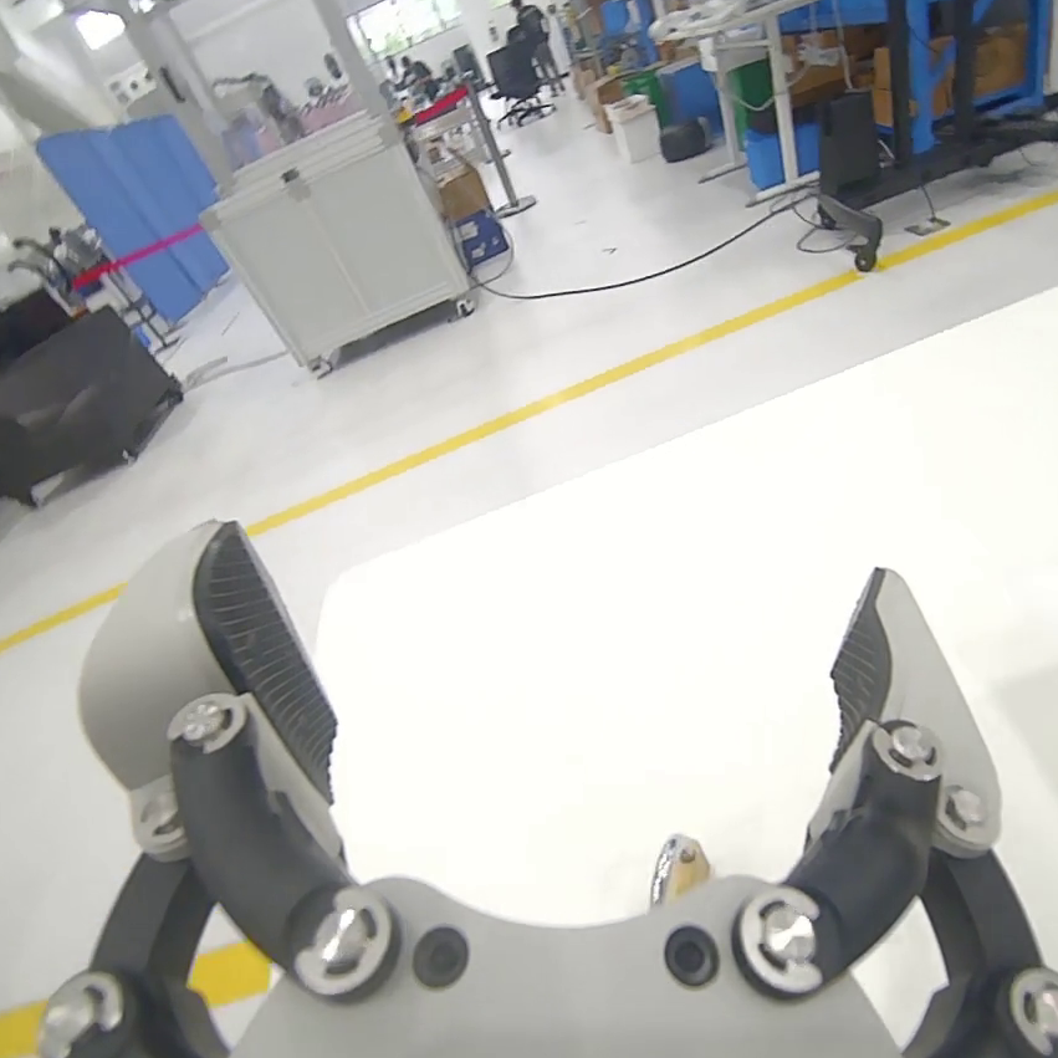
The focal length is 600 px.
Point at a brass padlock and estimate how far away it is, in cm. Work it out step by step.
Location: (680, 862)
Edges: (651, 883), (702, 849)
Apparent span = sqrt((702 - 651)^2 + (883 - 849)^2) = 61 px
True span ≈ 2.7 cm
Depth = focal length * true span / apparent span = 600 * 2.7 / 61 = 26.6 cm
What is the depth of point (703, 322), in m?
2.135
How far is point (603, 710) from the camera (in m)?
0.356
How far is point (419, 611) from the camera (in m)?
0.472
